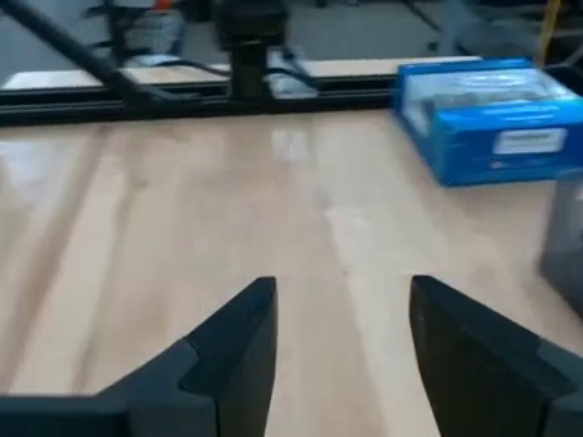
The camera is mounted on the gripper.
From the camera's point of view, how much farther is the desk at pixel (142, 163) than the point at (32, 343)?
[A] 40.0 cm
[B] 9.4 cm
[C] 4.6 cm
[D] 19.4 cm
D
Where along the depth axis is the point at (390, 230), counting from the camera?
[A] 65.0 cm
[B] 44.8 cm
B
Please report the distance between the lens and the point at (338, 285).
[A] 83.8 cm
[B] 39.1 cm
B
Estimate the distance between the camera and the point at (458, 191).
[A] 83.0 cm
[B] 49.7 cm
B
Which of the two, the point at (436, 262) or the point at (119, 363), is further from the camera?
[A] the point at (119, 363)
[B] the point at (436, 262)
B
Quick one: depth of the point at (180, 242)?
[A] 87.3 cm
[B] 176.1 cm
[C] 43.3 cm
C
